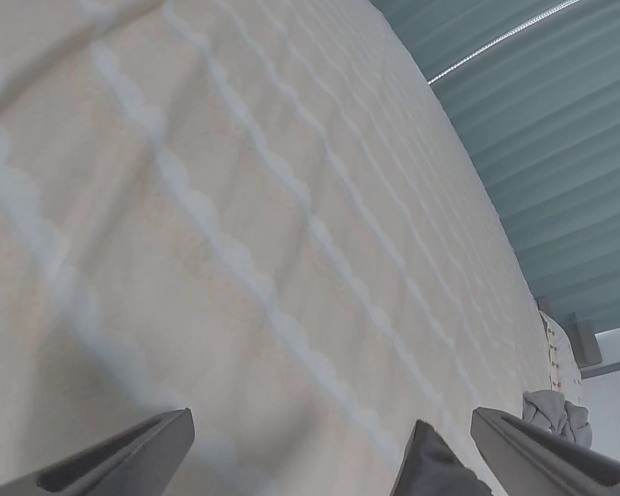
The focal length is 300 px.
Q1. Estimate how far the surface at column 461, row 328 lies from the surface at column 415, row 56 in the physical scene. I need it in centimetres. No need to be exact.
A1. 143

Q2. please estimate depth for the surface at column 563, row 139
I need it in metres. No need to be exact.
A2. 1.10

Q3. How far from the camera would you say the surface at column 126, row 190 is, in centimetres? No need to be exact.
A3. 13

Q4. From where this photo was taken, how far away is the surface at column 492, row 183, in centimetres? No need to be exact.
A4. 137

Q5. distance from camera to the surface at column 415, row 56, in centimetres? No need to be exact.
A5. 129

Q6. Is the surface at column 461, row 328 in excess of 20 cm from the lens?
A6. Yes.

